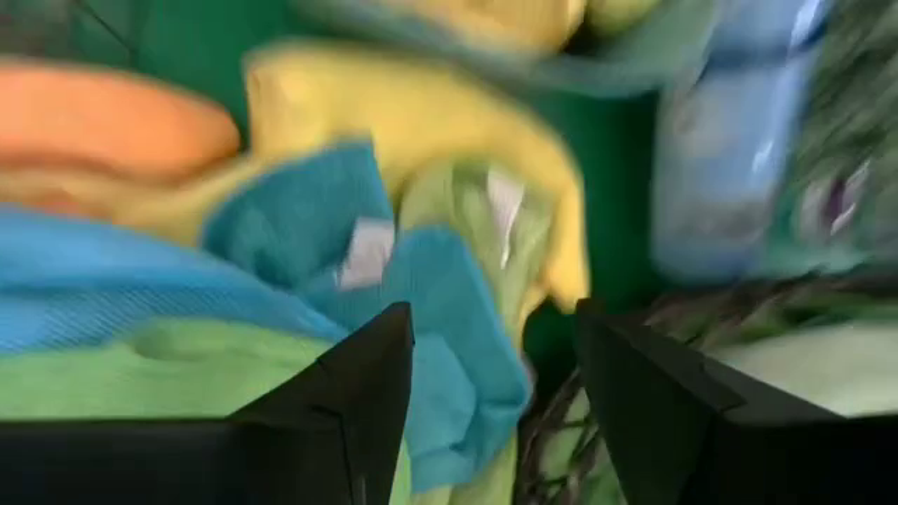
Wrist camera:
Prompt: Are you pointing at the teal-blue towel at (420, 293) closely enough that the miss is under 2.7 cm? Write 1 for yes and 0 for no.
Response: 0

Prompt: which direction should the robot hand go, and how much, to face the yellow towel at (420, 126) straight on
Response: 2.4 cm left, 3.6 cm up

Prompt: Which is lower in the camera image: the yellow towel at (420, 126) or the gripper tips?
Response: The gripper tips

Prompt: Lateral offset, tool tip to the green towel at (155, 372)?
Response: 10.3 cm left

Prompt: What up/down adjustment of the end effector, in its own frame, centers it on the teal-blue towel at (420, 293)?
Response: 4.4 cm down

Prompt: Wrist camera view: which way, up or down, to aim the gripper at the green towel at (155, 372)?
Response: Down

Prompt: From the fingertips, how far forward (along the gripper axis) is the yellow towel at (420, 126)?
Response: 11.8 cm

